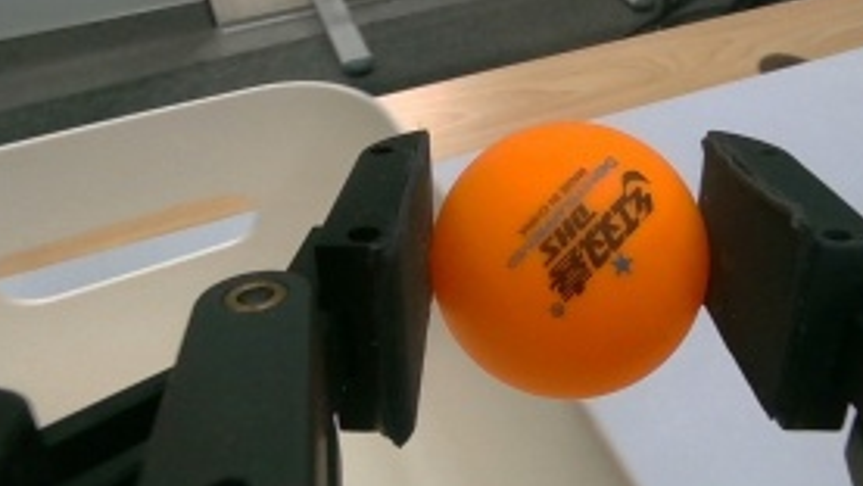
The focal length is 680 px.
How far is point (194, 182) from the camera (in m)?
0.222
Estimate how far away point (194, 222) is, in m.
0.370
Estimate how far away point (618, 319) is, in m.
0.101
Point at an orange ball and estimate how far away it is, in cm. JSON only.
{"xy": [571, 232], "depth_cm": 10.0}
